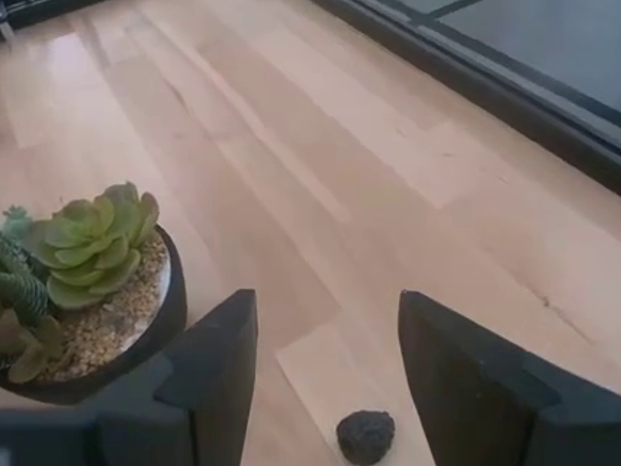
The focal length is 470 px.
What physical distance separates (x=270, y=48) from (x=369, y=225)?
25.0 centimetres

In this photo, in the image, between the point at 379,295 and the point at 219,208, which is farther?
the point at 219,208

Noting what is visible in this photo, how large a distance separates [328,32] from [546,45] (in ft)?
6.961

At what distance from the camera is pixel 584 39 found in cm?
220.7

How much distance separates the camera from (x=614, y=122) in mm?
1812

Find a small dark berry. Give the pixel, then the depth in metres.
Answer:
(366, 436), 0.209 metres

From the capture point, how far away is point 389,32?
44.5 cm

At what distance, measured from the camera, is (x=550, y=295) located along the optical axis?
267 millimetres

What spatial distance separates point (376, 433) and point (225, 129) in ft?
0.877

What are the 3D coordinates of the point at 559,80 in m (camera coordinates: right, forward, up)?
(1.044, 2.019, 0.640)

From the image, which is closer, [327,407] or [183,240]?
[327,407]

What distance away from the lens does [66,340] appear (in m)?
0.198

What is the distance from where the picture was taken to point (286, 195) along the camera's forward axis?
1.088 feet

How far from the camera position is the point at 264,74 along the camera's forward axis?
43.7 centimetres

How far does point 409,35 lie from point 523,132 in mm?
150

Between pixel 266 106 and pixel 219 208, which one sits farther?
pixel 266 106

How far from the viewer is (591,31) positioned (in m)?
2.248

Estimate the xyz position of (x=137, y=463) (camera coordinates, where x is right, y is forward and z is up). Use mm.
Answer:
(-14, 38, -19)
